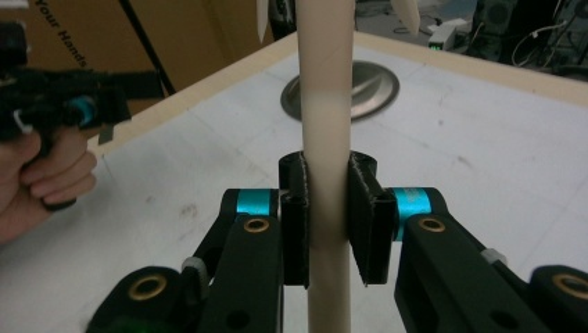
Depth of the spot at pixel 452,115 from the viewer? Somewhere near 309 millimeters.
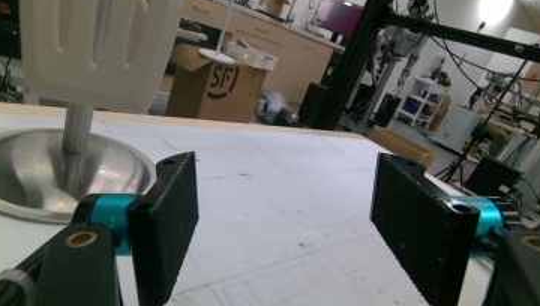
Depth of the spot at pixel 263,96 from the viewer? Somewhere near 2692 millimeters.
